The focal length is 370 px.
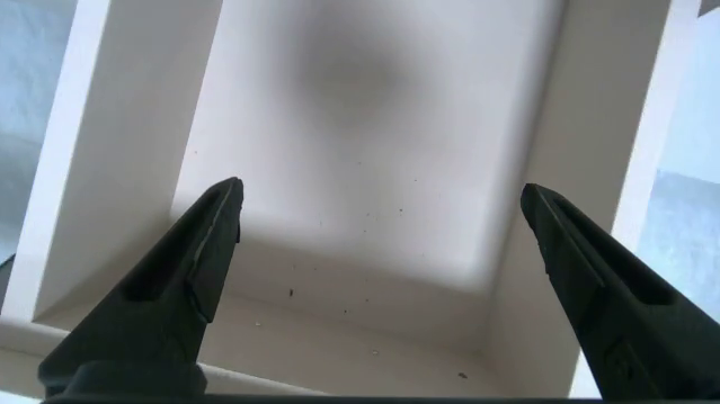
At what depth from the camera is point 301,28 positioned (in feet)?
1.144

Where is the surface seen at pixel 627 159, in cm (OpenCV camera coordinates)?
(16.9, -2.7, 23.4)

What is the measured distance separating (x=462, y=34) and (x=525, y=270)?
0.225 meters

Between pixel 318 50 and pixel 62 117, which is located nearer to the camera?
pixel 62 117

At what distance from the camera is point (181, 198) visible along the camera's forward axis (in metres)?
0.345

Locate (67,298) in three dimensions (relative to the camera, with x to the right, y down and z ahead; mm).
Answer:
(-194, 64, 241)

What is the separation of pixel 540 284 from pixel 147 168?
1.065 feet

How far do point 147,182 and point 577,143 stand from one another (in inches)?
13.73

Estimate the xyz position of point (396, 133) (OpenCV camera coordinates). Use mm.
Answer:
(35, -67, 361)

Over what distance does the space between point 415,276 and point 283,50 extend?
0.823ft

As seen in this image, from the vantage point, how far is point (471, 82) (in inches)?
14.03

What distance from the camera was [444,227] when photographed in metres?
0.364

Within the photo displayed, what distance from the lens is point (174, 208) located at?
0.346 meters

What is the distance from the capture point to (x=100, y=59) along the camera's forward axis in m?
0.214

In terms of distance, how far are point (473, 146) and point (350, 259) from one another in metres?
0.164

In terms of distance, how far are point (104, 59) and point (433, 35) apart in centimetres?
26.8

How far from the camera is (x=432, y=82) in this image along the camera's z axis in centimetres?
35.6

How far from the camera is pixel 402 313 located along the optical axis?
13.97 inches

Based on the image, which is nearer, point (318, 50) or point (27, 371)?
point (27, 371)

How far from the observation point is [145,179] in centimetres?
29.7
